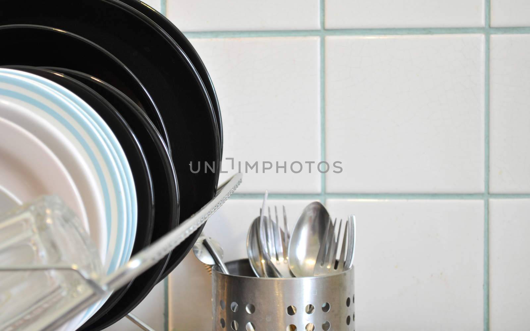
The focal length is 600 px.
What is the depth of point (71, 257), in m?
0.31
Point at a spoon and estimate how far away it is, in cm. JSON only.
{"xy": [308, 239], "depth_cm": 53.8}
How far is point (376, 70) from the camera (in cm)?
60.5
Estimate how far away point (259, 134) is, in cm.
60.9
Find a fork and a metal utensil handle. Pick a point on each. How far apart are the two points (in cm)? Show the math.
Fork: at (278, 242), depth: about 54.1 cm
Metal utensil handle: at (215, 255), depth: about 52.6 cm
Offset across the image: about 5.6 cm
Depth offset = 54.1 - 52.6 = 1.5 cm
Straight-line distance = sqrt(offset across the image^2 + depth offset^2) = sqrt(5.6^2 + 1.5^2) = 5.8 cm
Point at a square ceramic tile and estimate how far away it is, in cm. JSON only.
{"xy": [405, 113], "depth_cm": 60.5}
